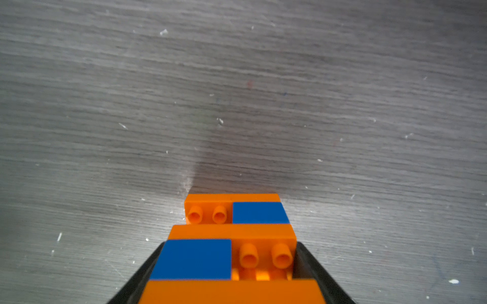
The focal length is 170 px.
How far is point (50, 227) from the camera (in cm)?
13.2
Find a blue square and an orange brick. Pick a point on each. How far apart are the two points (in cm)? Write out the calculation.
Blue square: pixel (190, 259), depth ≈ 6.7 cm
Orange brick: pixel (293, 291), depth ≈ 5.6 cm
Difference across the image ≈ 3.7 cm
Depth difference = 6.7 - 5.6 = 1.1 cm
Total distance = sqrt(difference across the image^2 + depth difference^2) = sqrt(3.7^2 + 1.1^2) = 3.9 cm
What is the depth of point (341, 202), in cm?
11.9
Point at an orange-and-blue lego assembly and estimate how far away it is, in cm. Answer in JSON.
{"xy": [234, 244], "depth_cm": 7.7}
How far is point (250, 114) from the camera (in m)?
0.103
